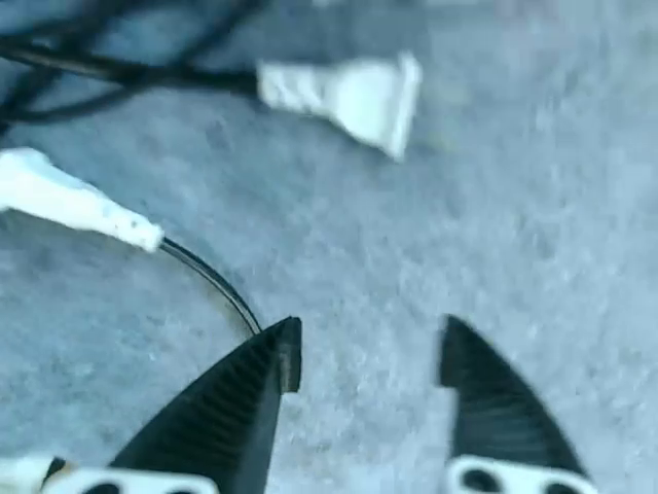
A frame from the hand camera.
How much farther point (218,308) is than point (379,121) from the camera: 2.3 centimetres.
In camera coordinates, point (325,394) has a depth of 16.0 centimetres.
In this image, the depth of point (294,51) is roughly 12.2 centimetres.
